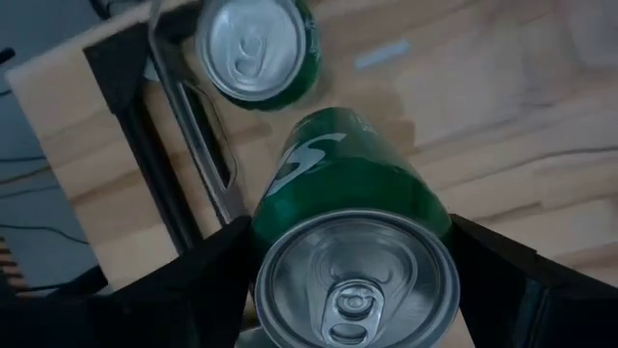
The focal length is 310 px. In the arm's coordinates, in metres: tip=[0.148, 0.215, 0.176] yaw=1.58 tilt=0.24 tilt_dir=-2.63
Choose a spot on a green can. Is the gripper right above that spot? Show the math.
Green can: at (352, 197)
Going straight down, the gripper lands at: (340, 231)
Error right in the image ≈ 0.004 m
Error up in the image ≈ 0.019 m
Image right, in the arm's axes = (cos(yaw), sin(yaw)) = (cos(1.58), sin(1.58)) = (-0.009, 1.000)
Image up, in the arm's axes = (-sin(yaw), cos(yaw)) = (-1.000, -0.009)
Move = error right * image right + error up * image up = 0.004 * (-0.009, 1.000) + 0.019 * (-1.000, -0.009) = (-0.019, 0.004) m
New position = tip + move = (0.148, 0.215) + (-0.019, 0.004) = (0.129, 0.219) m
Length of the move = sqrt((-0.019)^2 + 0.004^2) = 0.019 m
Lined up (within 0.02 m)? 0.019 < 0.02, so yes
